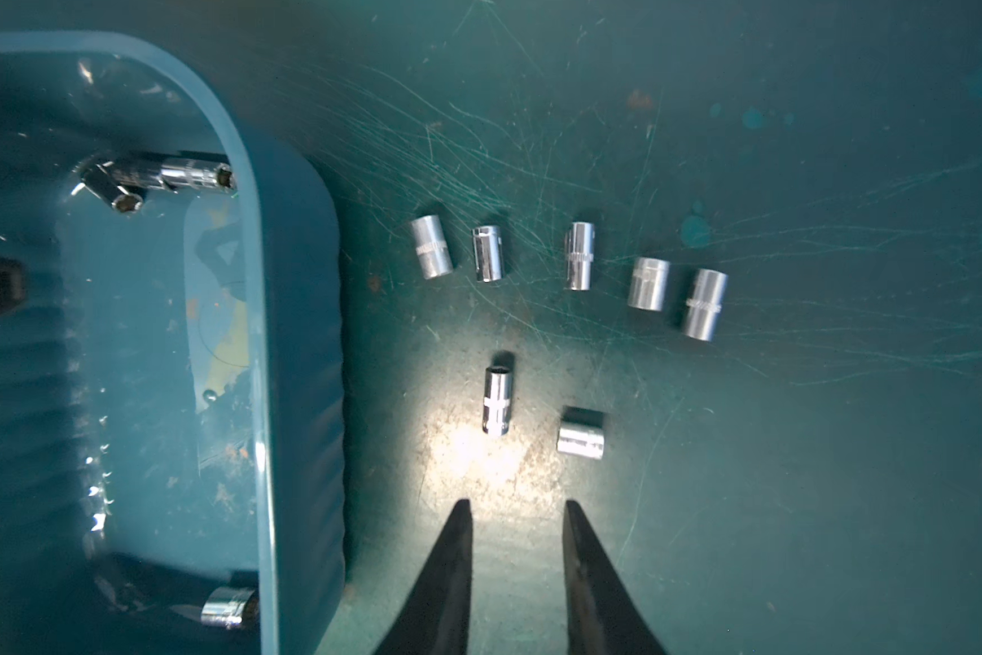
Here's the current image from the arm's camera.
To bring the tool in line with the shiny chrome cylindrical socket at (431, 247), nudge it left.
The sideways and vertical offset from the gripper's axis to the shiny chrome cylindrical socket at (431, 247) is 0.032 m to the left and 0.043 m up.
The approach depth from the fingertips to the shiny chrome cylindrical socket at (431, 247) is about 0.090 m.
